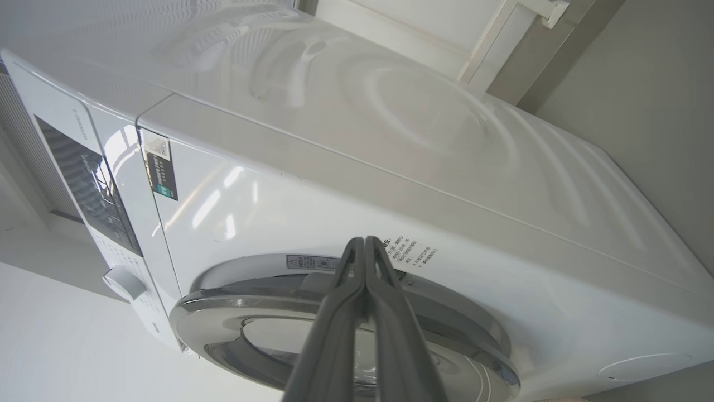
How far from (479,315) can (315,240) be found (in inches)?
6.62

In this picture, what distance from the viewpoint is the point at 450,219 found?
0.725ft

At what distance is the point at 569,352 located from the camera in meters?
0.295

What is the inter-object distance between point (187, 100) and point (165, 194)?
80 millimetres

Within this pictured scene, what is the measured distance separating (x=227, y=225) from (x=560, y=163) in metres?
0.425

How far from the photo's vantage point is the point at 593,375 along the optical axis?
13.35 inches

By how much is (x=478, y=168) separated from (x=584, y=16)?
2.280 feet

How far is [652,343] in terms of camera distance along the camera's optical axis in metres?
0.261

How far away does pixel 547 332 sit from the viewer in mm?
268

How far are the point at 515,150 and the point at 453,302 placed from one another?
0.227 meters

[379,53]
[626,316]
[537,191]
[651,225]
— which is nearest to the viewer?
[626,316]

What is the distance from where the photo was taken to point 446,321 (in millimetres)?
232

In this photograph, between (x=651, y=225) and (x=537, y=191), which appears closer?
(x=537, y=191)

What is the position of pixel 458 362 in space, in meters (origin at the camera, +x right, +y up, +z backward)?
(0.091, -0.143, -0.240)

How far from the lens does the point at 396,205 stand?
0.693ft

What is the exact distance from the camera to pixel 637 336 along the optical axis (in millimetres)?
255

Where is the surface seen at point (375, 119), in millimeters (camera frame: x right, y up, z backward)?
(21, 85, -292)

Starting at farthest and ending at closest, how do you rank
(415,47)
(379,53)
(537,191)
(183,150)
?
(415,47), (379,53), (537,191), (183,150)

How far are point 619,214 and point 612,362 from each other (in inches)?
6.85

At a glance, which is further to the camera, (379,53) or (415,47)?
(415,47)

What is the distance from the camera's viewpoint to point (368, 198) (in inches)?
8.15

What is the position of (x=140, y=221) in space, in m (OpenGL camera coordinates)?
(-0.211, -0.021, -0.265)

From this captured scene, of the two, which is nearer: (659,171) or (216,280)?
(216,280)
